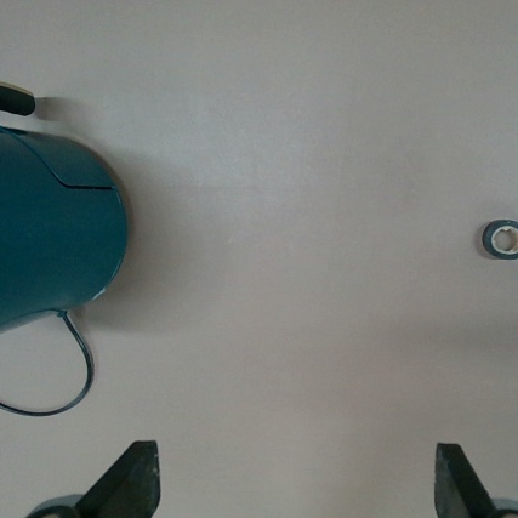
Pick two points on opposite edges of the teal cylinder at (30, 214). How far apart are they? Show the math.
Actual size: about 20.2 cm
Endpoints: (30, 132), (30, 318)
Apparent size = 318 - 132 = 186 px
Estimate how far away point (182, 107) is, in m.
0.589
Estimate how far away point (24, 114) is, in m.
0.574
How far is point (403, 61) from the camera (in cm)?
56.2
